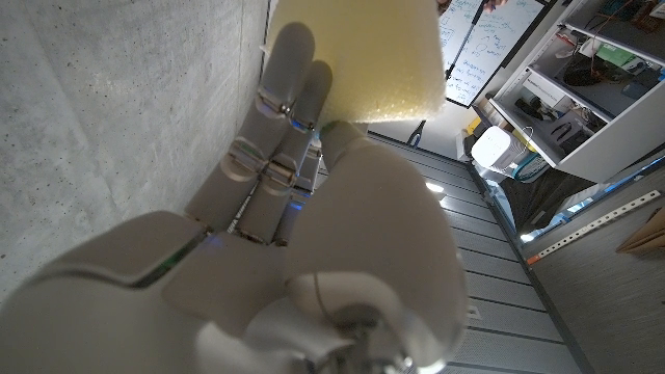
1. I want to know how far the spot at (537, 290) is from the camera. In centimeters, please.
approximately 189 cm
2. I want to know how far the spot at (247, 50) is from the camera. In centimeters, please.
approximately 164 cm
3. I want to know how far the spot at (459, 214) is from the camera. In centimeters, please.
approximately 227 cm
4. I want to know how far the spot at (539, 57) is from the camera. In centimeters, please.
approximately 200 cm
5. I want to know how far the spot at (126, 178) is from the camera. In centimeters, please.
approximately 66 cm
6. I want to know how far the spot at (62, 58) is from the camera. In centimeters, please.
approximately 41 cm
